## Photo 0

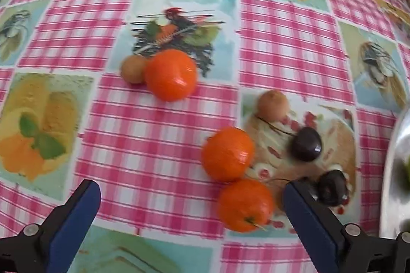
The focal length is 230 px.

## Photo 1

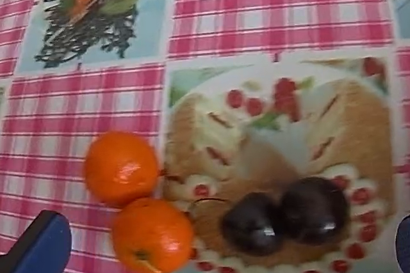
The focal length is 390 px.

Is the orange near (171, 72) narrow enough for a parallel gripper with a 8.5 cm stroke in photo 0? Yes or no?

yes

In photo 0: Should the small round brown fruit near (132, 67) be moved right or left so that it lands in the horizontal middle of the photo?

right

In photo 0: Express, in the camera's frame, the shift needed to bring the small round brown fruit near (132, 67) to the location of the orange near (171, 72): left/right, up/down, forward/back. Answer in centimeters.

3.3 cm to the right; 0.8 cm down; 1.7 cm back

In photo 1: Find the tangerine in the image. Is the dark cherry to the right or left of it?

right

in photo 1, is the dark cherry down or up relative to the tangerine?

down

